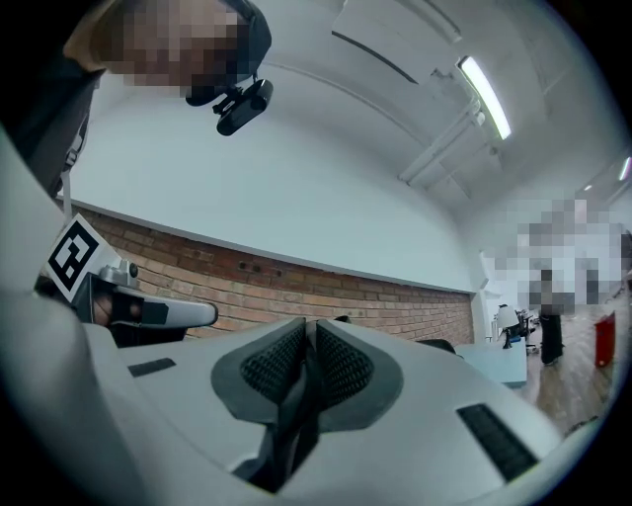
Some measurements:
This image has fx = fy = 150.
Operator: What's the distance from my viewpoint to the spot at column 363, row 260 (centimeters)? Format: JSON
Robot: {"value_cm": 87.3}
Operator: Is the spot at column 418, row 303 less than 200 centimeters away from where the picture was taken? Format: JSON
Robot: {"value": true}
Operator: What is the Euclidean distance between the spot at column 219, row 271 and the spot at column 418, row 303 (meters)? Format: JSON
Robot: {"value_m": 1.515}
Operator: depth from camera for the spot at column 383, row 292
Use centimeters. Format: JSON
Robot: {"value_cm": 101.2}
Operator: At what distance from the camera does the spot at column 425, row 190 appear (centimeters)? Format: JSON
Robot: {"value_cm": 195.9}
